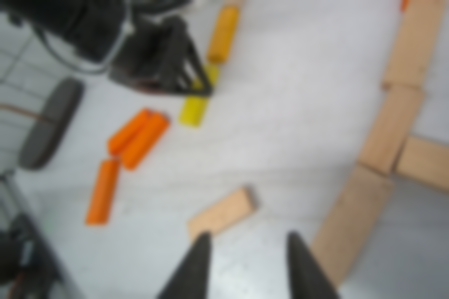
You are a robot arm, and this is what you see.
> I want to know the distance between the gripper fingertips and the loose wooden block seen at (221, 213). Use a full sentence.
The loose wooden block seen at (221, 213) is located 4 in from the end effector's fingertips.
